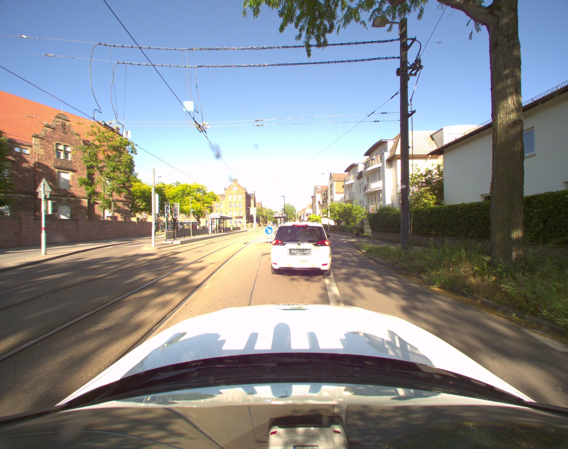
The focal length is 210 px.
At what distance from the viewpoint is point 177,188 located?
172 ft

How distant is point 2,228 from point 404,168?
24224 millimetres

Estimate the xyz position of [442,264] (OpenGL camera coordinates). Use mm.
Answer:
(3999, -1045, -5483)

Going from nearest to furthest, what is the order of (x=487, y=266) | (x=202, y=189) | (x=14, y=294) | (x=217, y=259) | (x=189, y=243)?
(x=487, y=266) < (x=14, y=294) < (x=217, y=259) < (x=189, y=243) < (x=202, y=189)

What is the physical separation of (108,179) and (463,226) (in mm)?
41847

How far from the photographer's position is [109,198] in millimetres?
30872

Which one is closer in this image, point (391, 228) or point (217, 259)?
point (217, 259)

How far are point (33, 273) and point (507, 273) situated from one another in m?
13.6

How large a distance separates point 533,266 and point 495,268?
825 mm

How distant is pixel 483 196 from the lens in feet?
54.8

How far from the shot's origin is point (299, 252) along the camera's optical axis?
19.7 ft

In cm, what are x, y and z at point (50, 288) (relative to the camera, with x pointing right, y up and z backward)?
(-621, -169, -556)

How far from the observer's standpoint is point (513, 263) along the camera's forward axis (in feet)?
14.6

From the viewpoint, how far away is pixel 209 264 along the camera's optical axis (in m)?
8.44

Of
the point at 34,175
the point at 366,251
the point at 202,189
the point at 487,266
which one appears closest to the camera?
the point at 487,266

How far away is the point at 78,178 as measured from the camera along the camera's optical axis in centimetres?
2900

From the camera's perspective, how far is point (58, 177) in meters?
30.3

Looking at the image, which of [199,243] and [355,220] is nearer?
[199,243]

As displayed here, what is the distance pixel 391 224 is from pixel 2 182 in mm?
29745

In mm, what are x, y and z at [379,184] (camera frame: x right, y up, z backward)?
(11116, 4579, -25714)

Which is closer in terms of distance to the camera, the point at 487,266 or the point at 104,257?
the point at 487,266

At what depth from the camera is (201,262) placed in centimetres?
890

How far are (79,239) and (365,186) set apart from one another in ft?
105
